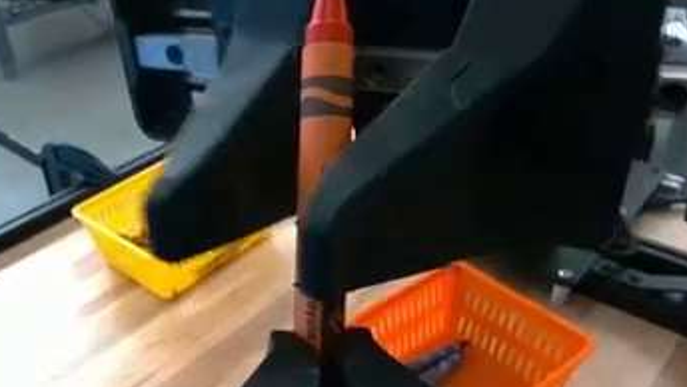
Find the depth of the spot at pixel (26, 196).
Around 88.8 inches.
Camera distance of the spot at pixel (364, 110)?
Around 6.6 inches.
How far back from the lens is the spot at pixel (122, 94)?
Around 118.9 inches.
Out of the spot at pixel (670, 374) and the spot at pixel (36, 286), which one is the farther away?
The spot at pixel (36, 286).
Distance of the spot at pixel (122, 94) relative to the spot at pixel (36, 286)?
Around 105.2 inches.
how far away is the spot at pixel (182, 196) from the camera in this shot
Around 3.9 inches.
Q: distance between the spot at pixel (88, 34) and the spot at pixel (26, 196)?
Around 73.7 inches.
Is the spot at pixel (88, 34) at less than 400 inches from the camera? Yes or no?
Yes.
